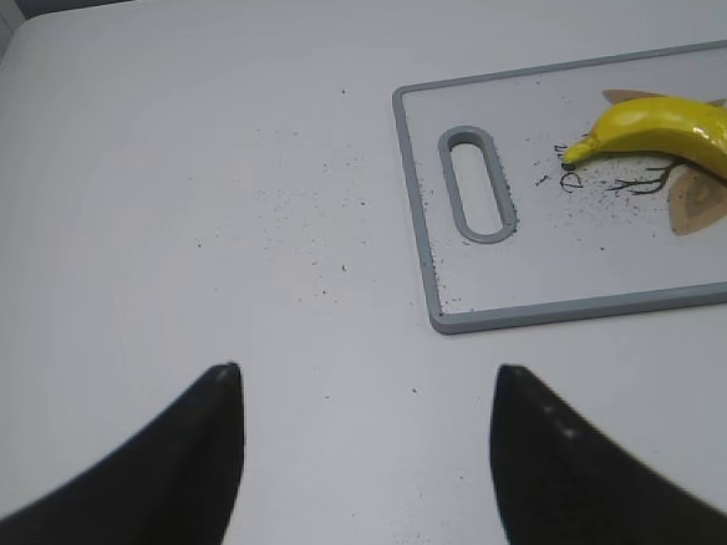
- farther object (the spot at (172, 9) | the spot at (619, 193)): The spot at (172, 9)
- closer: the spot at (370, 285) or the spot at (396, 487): The spot at (396, 487)
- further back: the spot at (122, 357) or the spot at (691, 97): The spot at (691, 97)
